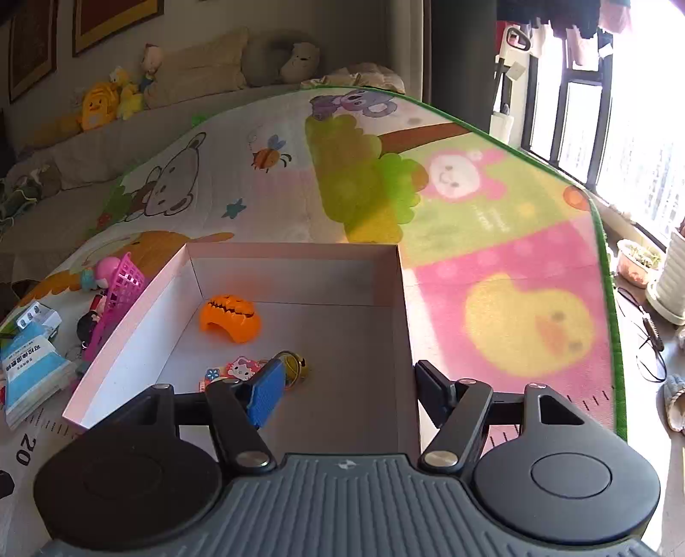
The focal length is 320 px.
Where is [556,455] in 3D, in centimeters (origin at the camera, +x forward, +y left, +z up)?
(5.1, -4.6, -3.6)

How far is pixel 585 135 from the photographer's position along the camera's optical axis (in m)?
1.891

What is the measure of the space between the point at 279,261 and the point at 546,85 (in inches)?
135.89

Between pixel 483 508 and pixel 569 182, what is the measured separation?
41.0cm

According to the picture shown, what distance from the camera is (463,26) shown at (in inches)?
26.91

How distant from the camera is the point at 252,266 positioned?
0.272m

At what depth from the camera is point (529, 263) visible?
28.5 centimetres

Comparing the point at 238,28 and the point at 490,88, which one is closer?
the point at 490,88

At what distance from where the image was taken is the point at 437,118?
421 millimetres

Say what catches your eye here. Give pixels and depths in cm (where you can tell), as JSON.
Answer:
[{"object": "orange pumpkin toy", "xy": [230, 318], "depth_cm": 22.4}, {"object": "pale cardboard box", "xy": [398, 300]}]

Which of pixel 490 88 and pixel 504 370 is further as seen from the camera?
pixel 490 88

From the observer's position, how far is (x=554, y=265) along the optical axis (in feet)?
0.888

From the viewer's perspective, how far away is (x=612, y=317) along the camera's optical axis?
0.208 meters

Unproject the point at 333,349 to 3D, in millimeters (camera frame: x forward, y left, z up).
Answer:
(219, 9, -42)

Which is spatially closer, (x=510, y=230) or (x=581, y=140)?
(x=510, y=230)

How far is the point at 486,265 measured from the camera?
0.995 feet

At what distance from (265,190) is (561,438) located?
49.7 centimetres

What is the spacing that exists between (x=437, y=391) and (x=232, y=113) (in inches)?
27.41
